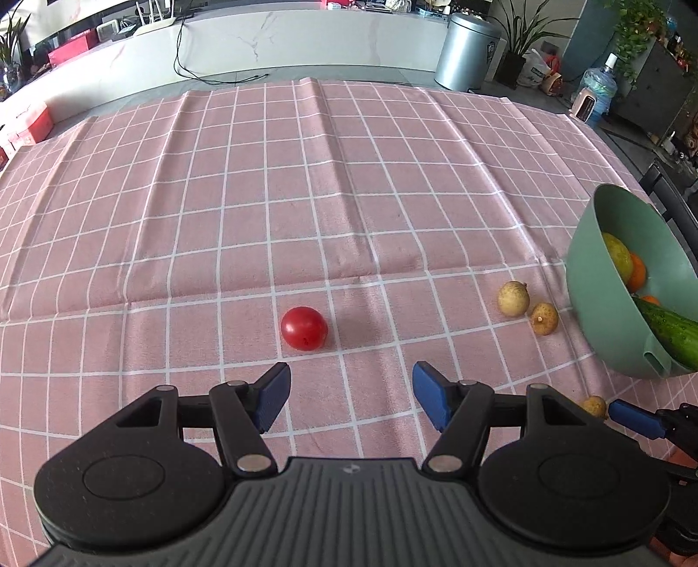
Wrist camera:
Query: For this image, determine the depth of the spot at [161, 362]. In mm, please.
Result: 188 mm from the camera.
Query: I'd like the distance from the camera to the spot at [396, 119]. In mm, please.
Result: It's roughly 359 mm from the lens.
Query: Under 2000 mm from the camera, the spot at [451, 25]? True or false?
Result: True.
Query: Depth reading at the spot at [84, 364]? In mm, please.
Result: Maybe 175 mm.
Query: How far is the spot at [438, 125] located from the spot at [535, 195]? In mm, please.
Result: Around 150 mm.
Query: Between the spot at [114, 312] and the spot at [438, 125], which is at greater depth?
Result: the spot at [438, 125]
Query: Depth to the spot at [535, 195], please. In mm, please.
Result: The spot at [535, 195] sits about 324 mm away.
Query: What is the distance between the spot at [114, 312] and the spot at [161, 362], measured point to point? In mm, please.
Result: Estimated: 61 mm.
